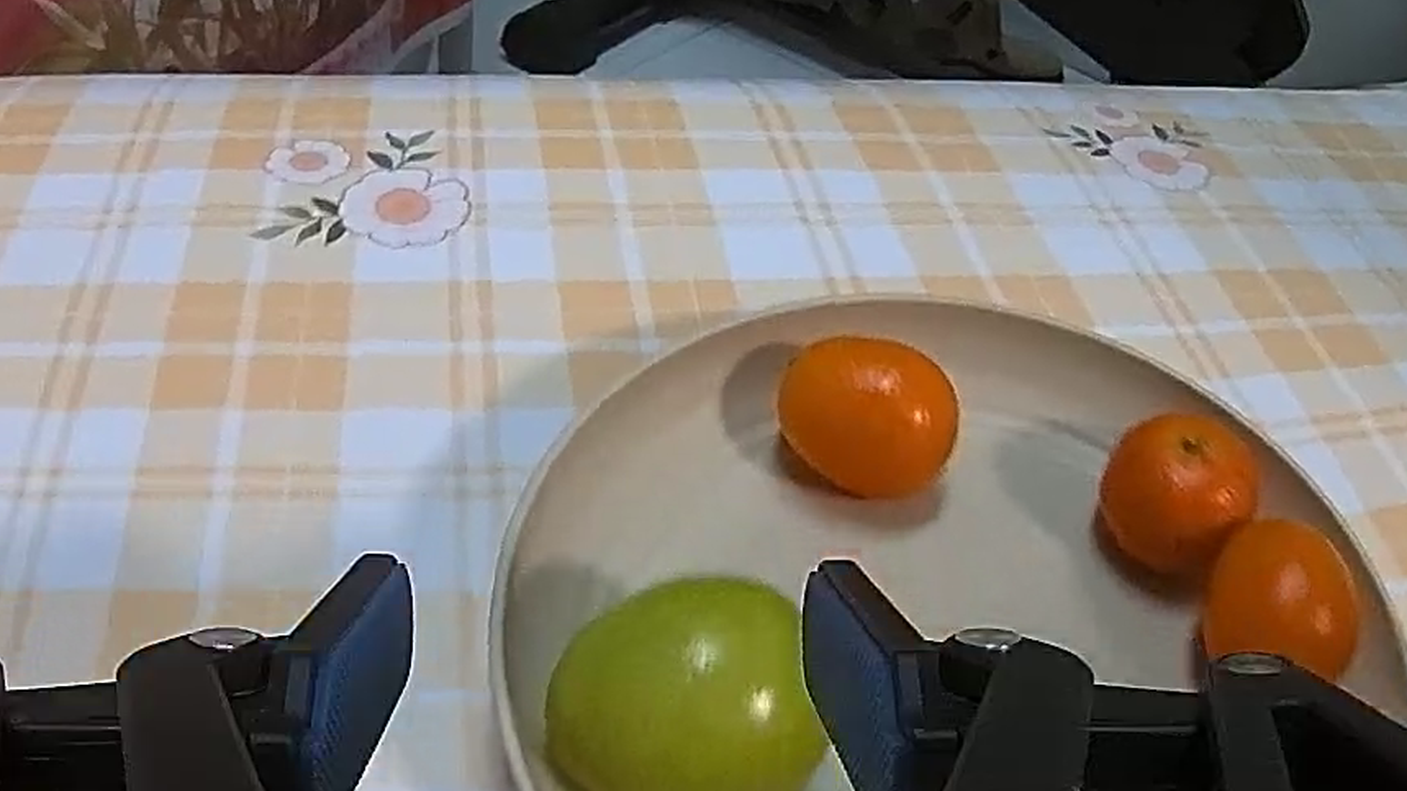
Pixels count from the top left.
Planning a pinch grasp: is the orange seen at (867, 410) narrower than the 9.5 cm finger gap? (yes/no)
yes

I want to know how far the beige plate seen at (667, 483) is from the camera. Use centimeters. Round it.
I'd estimate 26 cm.

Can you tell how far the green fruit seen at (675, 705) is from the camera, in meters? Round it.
Maybe 0.19 m.

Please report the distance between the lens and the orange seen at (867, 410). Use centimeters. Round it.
It's about 26 cm away.

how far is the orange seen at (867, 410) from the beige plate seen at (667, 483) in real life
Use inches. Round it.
About 2 in apart.

